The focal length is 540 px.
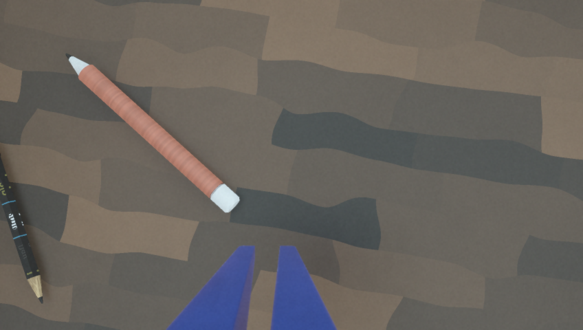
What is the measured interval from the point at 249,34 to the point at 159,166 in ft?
0.28

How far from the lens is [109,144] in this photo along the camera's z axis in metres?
0.29

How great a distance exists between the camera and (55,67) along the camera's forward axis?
0.962ft

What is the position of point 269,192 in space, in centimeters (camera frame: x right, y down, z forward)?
(-1.1, 1.4, 27.9)

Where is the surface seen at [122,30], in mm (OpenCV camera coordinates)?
(-91, -73, 292)

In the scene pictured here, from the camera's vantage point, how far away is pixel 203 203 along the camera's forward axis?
0.921ft

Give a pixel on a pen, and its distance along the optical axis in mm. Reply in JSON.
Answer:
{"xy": [155, 135], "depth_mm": 275}

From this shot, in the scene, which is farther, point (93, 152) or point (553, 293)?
point (93, 152)

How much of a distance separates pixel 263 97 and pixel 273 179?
0.04 metres

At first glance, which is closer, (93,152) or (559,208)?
(559,208)

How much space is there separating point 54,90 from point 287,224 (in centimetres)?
14.6

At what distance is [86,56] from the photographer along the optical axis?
0.29 metres

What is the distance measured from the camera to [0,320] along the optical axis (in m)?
0.28

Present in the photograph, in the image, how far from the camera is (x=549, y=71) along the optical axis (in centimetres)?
27.2

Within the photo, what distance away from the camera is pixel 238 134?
28.2 cm

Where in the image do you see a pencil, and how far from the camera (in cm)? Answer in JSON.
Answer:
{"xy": [19, 234], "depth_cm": 28.0}

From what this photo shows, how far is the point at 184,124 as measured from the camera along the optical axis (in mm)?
285

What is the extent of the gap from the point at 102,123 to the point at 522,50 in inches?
8.74
